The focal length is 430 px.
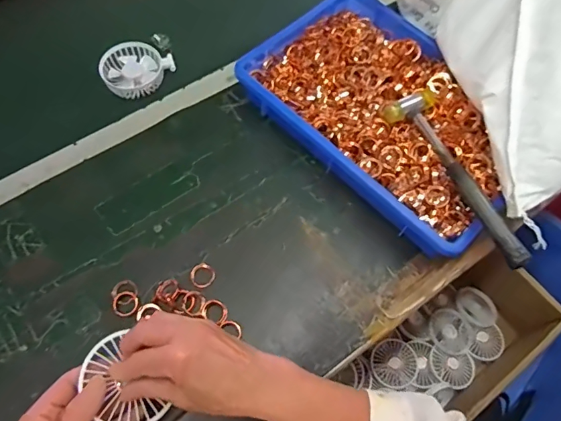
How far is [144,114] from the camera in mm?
601

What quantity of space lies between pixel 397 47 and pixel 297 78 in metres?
0.146

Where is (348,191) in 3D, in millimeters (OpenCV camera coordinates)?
(91, -26, 574)

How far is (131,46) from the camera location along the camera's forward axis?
65.2 cm

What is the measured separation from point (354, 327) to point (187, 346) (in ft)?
0.724

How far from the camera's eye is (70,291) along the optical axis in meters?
0.501

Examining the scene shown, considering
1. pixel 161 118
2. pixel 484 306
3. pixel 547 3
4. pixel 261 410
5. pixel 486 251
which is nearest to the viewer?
pixel 261 410

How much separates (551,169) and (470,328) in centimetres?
47.3

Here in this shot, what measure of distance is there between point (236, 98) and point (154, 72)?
0.436 feet

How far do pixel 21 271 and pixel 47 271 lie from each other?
2.8 centimetres

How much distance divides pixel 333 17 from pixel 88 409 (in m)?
0.573

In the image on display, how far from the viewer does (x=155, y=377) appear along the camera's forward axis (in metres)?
0.362

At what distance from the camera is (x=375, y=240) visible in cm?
54.7

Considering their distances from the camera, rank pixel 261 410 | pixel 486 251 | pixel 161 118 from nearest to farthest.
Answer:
pixel 261 410
pixel 486 251
pixel 161 118

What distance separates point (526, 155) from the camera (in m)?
0.463

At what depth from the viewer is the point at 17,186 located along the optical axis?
554mm

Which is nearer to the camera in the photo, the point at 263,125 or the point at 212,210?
the point at 212,210

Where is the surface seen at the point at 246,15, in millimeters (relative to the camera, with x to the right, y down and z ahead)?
(-57, -333, 736)

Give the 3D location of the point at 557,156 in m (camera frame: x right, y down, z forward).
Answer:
(0.289, -0.056, 0.450)

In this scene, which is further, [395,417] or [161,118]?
[161,118]

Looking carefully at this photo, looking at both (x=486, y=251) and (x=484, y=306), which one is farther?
(x=484, y=306)

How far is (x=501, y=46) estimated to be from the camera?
489 millimetres

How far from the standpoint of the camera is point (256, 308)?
50.3 centimetres
